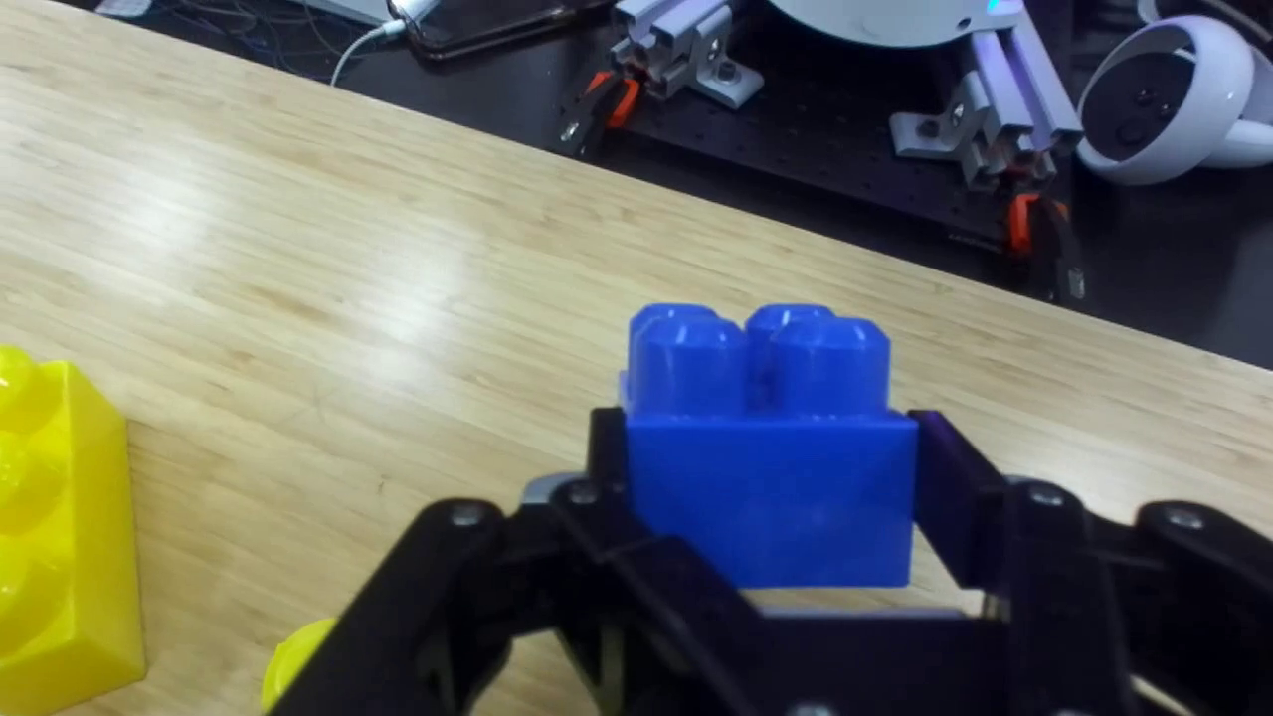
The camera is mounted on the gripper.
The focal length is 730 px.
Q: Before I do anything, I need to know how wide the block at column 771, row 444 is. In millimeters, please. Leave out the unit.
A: 61
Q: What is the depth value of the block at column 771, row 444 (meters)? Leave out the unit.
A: 0.150
